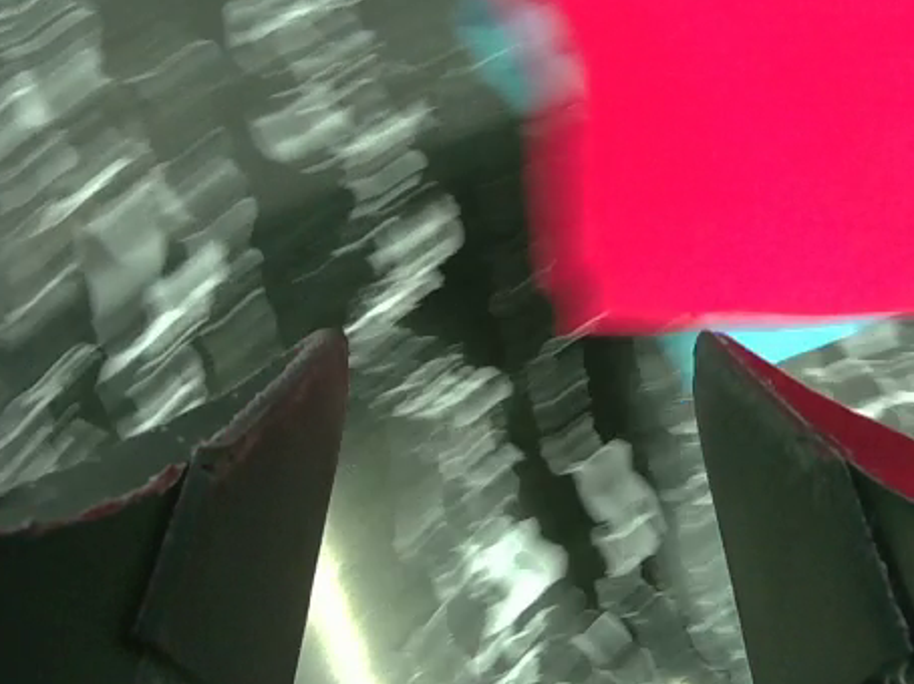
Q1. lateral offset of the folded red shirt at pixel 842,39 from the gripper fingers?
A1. right by 126 millimeters

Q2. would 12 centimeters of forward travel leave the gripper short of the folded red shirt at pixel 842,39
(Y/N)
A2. Y

